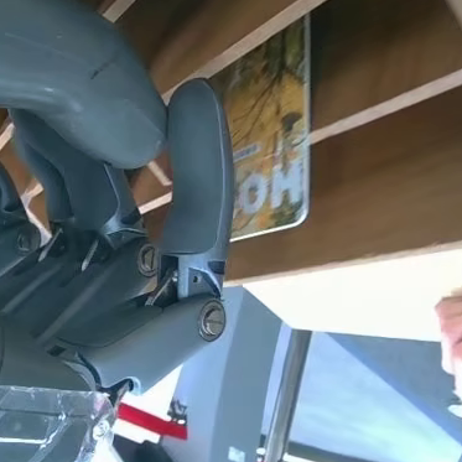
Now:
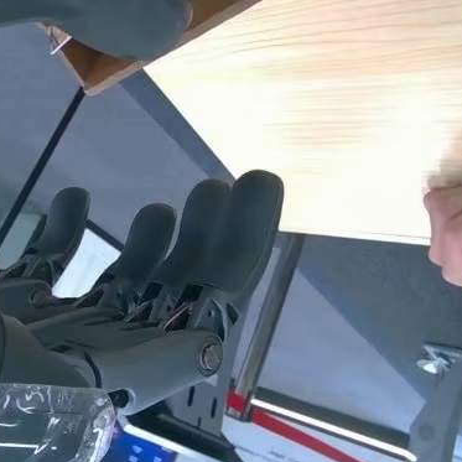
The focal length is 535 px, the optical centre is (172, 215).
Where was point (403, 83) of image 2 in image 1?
hidden
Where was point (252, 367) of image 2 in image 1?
[278, 433]
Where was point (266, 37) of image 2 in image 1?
hidden
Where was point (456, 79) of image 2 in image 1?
hidden
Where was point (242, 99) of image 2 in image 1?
hidden
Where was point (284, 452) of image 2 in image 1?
out of view
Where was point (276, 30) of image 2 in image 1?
hidden
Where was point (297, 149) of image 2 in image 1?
hidden
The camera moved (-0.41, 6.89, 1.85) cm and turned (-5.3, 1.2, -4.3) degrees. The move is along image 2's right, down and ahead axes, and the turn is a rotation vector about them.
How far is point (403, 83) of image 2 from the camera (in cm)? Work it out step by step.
Same point in image 1: hidden, so can't triangulate
Estimated depth ≈ 35.9 cm
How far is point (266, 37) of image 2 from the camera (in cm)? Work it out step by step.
Same point in image 1: hidden, so can't triangulate
Estimated depth ≈ 37.7 cm
